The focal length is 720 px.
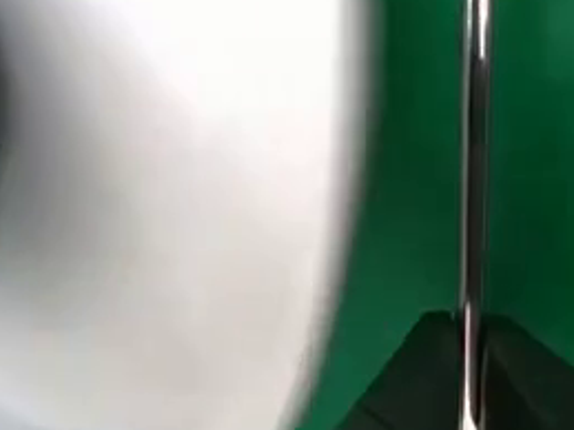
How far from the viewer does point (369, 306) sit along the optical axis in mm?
125

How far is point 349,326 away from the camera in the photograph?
12.9 centimetres

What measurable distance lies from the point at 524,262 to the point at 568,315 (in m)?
0.011

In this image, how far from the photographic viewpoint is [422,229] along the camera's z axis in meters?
0.112

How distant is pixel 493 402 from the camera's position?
3.49 inches

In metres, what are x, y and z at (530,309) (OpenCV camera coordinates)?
(0.037, 0.014, 0.105)

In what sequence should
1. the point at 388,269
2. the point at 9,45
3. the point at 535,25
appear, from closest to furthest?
the point at 535,25 → the point at 388,269 → the point at 9,45

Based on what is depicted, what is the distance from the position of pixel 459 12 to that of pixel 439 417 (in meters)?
0.054

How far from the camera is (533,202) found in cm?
9.9

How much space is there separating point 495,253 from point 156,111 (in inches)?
2.38

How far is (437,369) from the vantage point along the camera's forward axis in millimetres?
82

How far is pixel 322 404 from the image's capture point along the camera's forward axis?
140 millimetres

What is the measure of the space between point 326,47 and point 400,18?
13 mm

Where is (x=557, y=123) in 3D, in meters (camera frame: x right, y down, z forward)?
(0.037, -0.013, 0.094)

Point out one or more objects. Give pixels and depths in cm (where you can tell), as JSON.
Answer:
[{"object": "fork", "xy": [473, 89], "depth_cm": 9.7}, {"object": "plate", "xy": [189, 158]}]

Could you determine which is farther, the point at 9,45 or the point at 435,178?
the point at 9,45

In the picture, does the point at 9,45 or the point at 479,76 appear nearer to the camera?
the point at 479,76

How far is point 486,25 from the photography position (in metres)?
0.093
